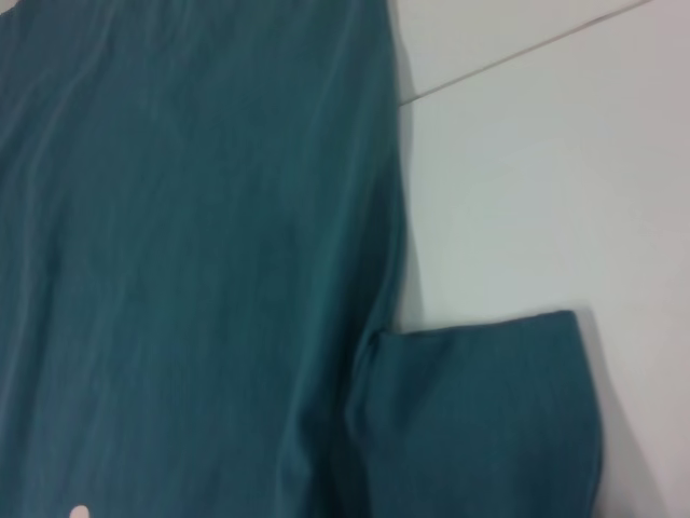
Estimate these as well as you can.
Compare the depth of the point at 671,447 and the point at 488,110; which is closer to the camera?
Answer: Going with the point at 671,447.
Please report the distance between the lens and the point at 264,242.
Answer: Close to 32.0cm.
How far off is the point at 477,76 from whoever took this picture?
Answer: I'd estimate 30.8cm.
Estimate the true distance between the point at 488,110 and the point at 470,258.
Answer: Best guess: 7.5cm.
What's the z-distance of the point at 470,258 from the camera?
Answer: 26.5cm from the camera.
